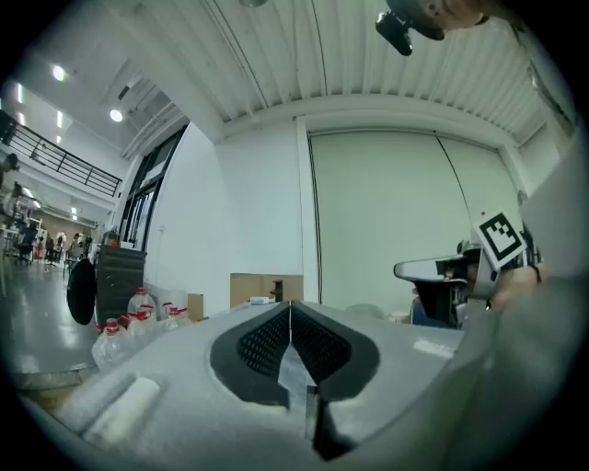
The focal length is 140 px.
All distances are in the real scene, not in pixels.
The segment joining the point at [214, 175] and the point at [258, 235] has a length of 101.1 centimetres.
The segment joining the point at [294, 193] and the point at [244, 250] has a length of 64.8 centimetres.
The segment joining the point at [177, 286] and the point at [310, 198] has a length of 169.9 centimetres.
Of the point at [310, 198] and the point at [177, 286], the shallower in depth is the point at [310, 198].
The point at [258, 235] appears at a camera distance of 114.1 centimetres.
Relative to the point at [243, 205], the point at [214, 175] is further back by 21.3 centimetres.
